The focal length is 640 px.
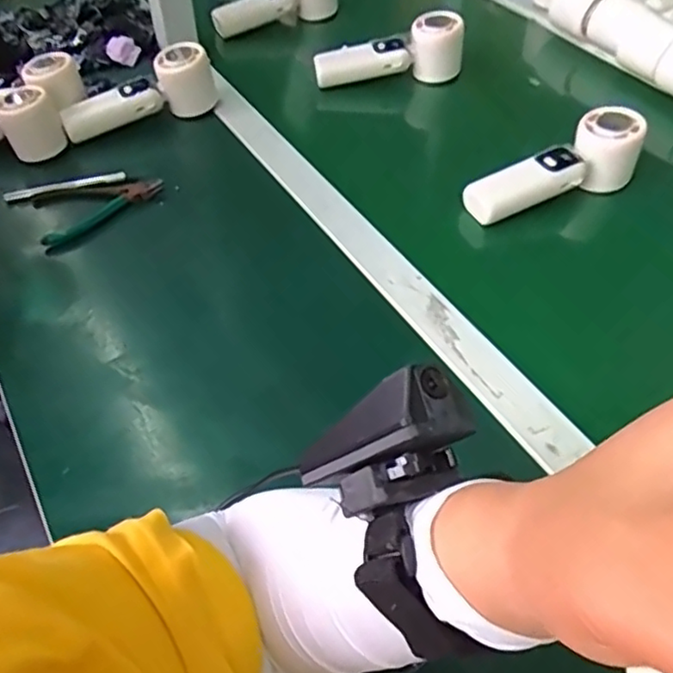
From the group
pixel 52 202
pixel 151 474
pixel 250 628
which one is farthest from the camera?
pixel 52 202

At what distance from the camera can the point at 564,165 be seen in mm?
606

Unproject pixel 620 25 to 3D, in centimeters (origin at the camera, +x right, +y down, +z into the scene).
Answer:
(30.9, -33.7, 76.7)

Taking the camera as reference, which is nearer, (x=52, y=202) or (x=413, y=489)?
(x=413, y=489)

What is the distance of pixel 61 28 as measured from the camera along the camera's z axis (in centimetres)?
81.5

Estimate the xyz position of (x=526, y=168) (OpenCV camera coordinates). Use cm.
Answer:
(16.6, -14.5, 60.0)

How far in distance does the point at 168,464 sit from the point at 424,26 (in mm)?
575

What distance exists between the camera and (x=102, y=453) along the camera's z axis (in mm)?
427

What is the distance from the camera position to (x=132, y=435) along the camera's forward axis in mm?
431

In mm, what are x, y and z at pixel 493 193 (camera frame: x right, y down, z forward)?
(135, -121, 585)

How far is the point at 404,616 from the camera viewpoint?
21.1 cm

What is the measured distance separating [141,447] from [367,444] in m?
0.25

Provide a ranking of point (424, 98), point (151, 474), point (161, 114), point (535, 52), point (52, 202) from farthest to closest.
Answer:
1. point (535, 52)
2. point (424, 98)
3. point (161, 114)
4. point (52, 202)
5. point (151, 474)

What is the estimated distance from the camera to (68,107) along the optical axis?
67.6 centimetres

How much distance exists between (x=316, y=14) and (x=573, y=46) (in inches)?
12.93

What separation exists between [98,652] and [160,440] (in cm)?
24.0

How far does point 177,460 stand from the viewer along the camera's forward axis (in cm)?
42.5

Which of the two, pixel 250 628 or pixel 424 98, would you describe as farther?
pixel 424 98

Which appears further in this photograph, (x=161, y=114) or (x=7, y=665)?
(x=161, y=114)

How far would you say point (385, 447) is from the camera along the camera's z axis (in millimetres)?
218

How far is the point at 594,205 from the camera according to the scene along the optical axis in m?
0.65

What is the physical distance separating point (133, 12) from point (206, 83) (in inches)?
10.67

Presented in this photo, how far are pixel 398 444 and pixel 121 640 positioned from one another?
11.6 centimetres
